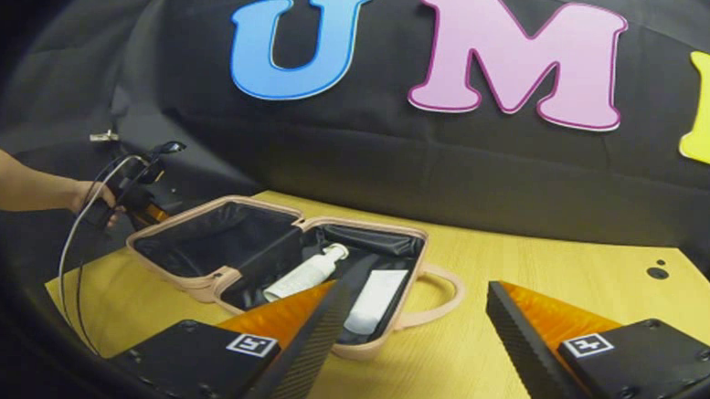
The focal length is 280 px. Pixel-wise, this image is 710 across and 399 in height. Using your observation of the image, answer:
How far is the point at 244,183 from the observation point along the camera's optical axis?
0.731 meters

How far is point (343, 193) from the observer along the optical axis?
63.4 cm

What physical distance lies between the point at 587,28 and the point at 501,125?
294mm

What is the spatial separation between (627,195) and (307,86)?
727 mm

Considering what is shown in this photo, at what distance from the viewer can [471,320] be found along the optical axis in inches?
12.98

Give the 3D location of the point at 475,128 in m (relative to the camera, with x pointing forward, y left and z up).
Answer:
(0.437, -0.206, 0.143)

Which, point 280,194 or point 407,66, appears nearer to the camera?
point 407,66

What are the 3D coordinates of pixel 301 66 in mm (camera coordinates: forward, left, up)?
(485, 124, 298)

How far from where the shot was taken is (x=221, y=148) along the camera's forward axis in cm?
63.8

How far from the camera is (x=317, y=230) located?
51.7 cm

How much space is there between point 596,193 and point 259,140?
2.536 ft

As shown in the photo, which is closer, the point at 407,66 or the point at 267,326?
the point at 267,326

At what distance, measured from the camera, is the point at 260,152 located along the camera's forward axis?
0.661m

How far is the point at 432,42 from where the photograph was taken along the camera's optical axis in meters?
0.380

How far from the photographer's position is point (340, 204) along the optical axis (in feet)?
2.162

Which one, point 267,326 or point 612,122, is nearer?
point 267,326

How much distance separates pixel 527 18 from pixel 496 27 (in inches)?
2.57
